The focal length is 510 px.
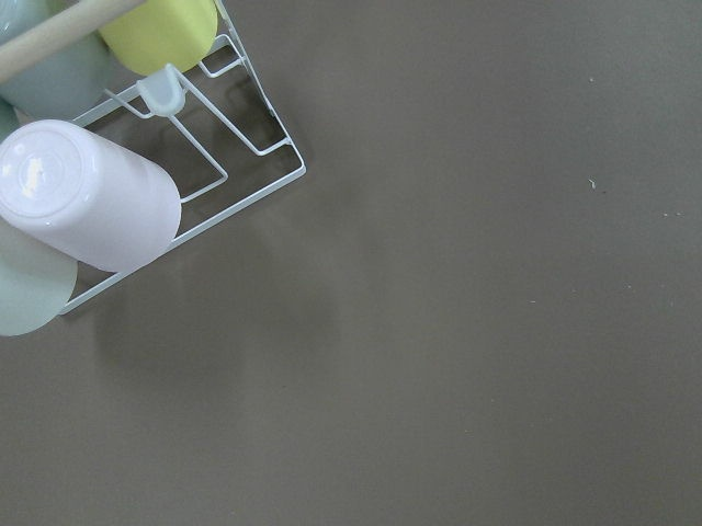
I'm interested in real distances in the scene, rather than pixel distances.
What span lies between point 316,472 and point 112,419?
0.158 metres

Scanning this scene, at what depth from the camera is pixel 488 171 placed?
0.400m

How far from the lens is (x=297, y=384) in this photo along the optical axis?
38.3 cm

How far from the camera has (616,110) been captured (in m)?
0.404

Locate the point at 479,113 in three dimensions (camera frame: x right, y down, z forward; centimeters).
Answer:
(10.2, -12.2, 40.6)

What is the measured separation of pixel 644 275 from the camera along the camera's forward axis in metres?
0.387

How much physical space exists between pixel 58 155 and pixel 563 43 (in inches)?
14.82

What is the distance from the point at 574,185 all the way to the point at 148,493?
1.303 feet

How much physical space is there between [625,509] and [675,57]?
1.154 ft

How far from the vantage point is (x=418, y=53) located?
0.414 meters

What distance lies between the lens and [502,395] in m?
0.378

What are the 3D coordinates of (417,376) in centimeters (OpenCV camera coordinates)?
(4.9, 8.3, 38.1)

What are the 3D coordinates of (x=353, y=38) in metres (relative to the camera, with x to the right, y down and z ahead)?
(0.002, -0.186, 0.416)

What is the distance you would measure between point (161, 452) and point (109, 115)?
0.269 metres

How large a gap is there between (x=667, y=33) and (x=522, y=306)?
0.255 m

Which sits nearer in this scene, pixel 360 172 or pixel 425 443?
pixel 425 443

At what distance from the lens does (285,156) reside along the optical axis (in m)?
0.404

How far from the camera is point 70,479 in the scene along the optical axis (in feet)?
1.238

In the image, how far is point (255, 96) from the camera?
0.411 m
